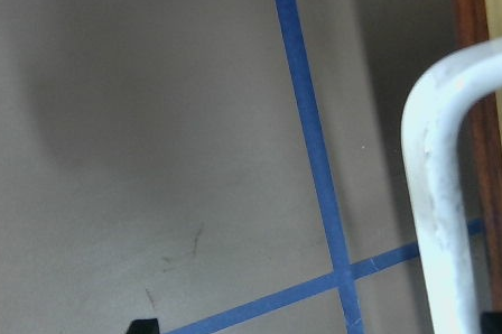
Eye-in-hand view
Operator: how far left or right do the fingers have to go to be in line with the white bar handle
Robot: 3.3 cm right
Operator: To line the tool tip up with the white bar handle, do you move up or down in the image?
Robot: up
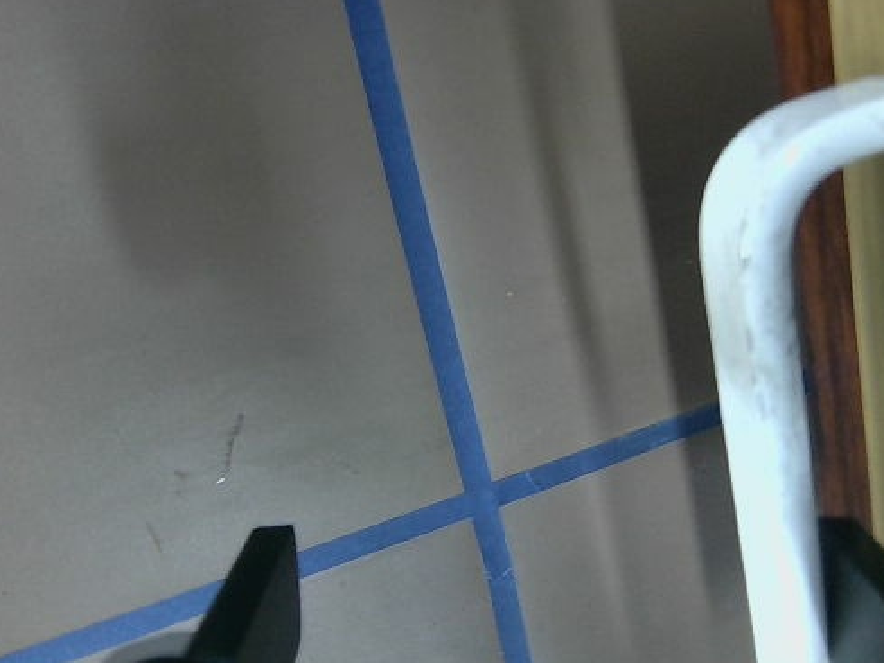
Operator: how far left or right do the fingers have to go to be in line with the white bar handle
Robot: 3.6 cm right
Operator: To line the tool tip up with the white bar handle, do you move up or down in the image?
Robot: up
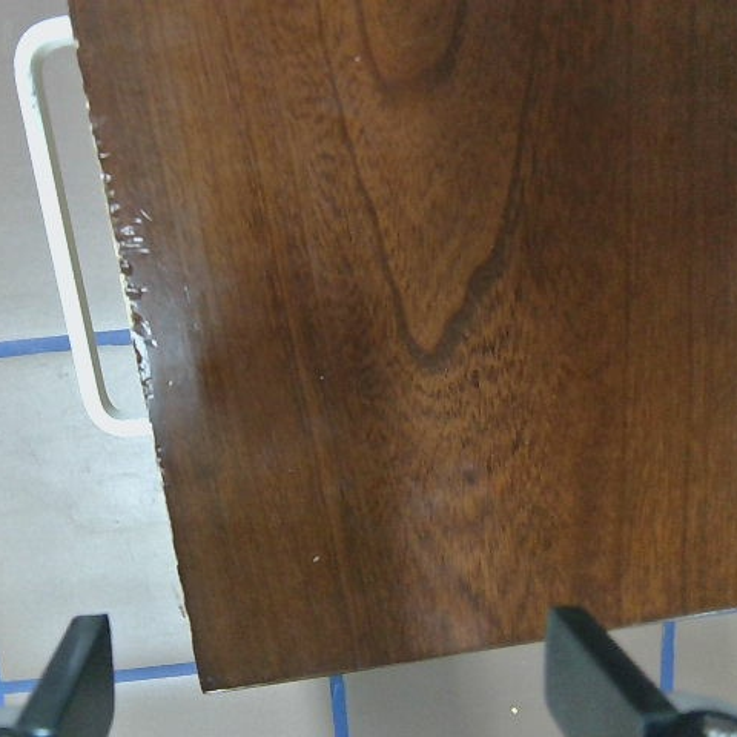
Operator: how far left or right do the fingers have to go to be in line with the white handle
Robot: 9.6 cm left
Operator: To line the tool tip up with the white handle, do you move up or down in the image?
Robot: up
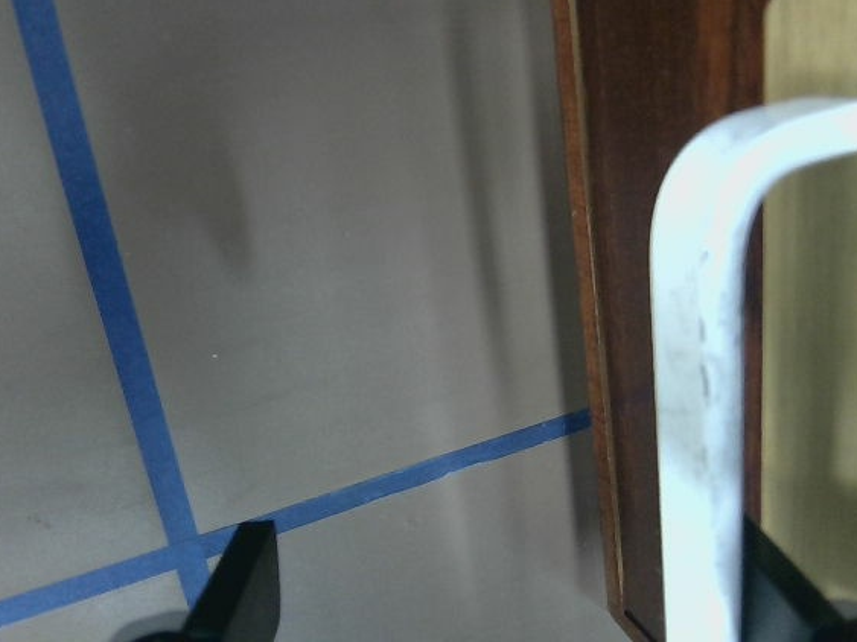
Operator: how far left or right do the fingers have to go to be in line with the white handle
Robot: 3.5 cm right
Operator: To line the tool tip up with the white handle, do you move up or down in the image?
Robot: up
